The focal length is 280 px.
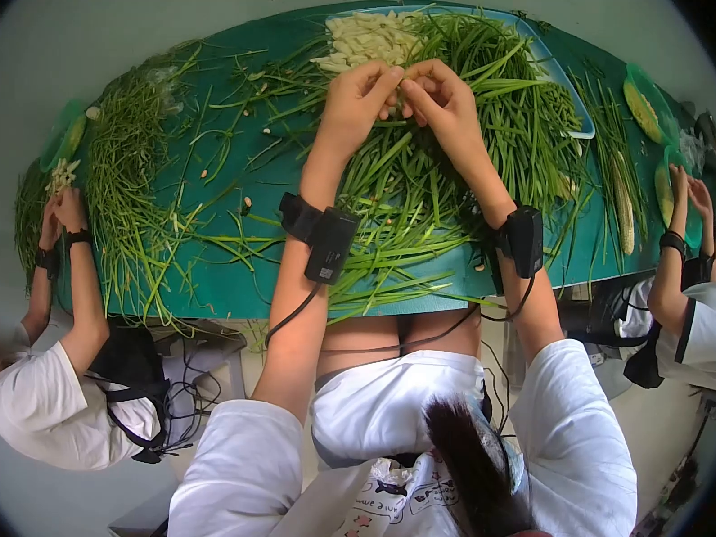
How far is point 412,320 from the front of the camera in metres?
0.55

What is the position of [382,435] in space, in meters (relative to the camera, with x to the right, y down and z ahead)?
(0.040, 0.251, 0.360)

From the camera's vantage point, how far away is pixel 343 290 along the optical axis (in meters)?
0.34

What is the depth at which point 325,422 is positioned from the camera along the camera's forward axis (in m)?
0.40

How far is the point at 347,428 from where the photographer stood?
15.43 inches

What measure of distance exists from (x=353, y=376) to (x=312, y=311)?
0.21m

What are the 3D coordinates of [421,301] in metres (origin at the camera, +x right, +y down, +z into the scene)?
(0.079, 0.041, 0.337)

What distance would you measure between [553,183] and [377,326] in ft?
1.27

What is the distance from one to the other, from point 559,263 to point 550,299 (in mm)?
86

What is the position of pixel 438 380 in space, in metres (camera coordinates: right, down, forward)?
(0.136, 0.187, 0.422)

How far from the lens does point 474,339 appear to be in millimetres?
469

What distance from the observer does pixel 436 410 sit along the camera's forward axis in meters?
0.28

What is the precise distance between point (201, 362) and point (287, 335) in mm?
740

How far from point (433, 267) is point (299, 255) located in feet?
0.55

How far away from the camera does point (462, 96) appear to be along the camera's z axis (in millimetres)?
214

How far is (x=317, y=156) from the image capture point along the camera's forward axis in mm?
249

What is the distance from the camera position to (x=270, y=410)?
0.715 feet
